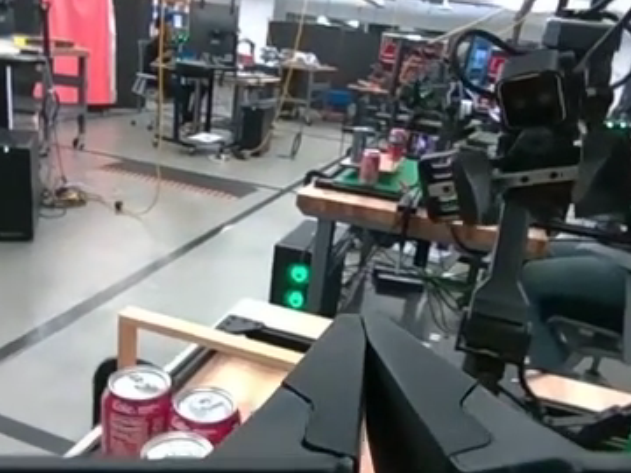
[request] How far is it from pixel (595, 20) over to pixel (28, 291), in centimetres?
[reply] ~287.2 cm
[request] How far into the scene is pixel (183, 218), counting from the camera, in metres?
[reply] ~4.166 m
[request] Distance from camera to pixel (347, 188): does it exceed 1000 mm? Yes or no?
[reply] Yes
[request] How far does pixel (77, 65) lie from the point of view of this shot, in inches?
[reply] ~221.3 in
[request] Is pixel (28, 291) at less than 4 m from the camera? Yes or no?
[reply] Yes
